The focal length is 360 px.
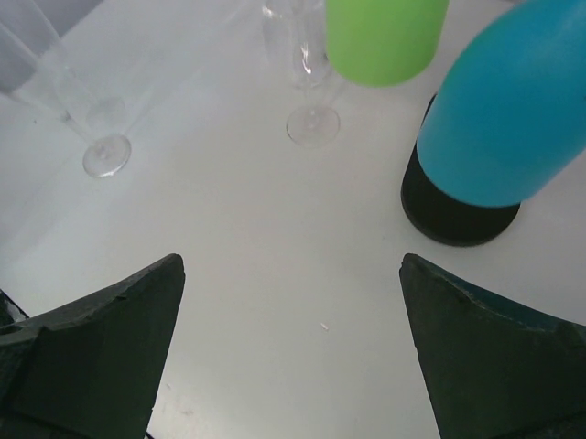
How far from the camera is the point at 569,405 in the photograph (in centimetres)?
6.0

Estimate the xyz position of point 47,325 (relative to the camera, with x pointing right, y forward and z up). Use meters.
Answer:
(-0.055, 0.078, -0.023)

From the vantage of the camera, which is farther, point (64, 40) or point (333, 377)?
point (64, 40)

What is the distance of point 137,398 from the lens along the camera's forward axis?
0.344ft

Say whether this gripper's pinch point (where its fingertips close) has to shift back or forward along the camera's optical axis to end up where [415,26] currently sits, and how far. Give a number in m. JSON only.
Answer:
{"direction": "forward", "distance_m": 0.066}

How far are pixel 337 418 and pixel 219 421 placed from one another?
11.3 cm

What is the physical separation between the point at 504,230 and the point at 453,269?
0.071 metres

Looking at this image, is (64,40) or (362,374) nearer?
(362,374)

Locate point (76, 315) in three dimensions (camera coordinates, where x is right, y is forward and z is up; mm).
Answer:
(-53, 85, -23)

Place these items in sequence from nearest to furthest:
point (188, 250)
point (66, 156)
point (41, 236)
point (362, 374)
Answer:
point (362, 374) < point (188, 250) < point (41, 236) < point (66, 156)

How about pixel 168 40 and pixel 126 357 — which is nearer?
pixel 126 357

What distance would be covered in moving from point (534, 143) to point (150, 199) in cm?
41.7

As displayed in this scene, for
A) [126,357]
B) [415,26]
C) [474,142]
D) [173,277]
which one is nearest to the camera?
[126,357]

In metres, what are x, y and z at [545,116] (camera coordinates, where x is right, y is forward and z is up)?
(0.107, 0.151, 0.044)

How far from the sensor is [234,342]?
368 millimetres

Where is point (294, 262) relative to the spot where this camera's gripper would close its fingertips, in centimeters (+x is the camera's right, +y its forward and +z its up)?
(0.0, 24.5, -3.1)

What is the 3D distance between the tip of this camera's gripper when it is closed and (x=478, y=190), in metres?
0.123

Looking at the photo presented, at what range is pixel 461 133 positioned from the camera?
0.181 m

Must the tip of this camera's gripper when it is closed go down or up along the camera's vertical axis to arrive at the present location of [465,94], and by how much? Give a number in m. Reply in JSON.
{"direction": "up", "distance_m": 0.077}

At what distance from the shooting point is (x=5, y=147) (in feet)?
1.750

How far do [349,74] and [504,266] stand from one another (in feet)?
0.831

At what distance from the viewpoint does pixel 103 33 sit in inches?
24.28

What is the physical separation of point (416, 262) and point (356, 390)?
0.249 m

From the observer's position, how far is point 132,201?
0.460 meters

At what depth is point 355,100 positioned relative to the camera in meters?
0.476

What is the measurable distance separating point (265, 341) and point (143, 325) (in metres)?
0.272

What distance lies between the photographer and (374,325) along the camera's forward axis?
1.166 feet
